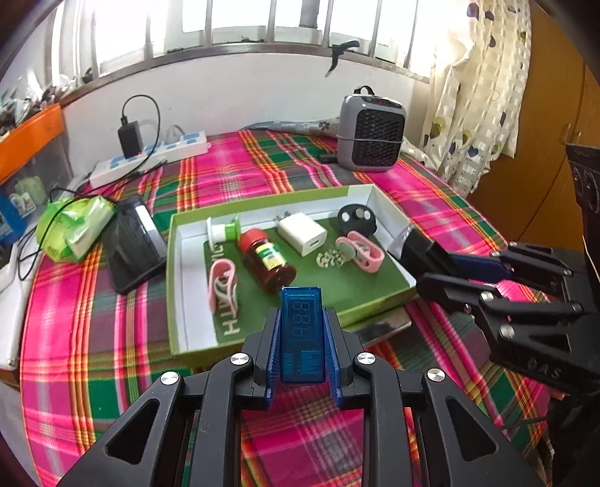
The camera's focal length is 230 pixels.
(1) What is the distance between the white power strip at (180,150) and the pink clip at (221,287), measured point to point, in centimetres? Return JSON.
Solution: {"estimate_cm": 32.0}
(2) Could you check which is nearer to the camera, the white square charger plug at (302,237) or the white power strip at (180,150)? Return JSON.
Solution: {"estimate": "white square charger plug"}
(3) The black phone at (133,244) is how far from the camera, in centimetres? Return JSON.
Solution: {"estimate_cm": 21.1}
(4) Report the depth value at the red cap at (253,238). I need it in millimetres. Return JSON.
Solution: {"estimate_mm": 200}
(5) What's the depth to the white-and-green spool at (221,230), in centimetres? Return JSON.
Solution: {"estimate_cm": 21.0}
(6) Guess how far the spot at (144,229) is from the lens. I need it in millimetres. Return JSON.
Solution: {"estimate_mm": 227}
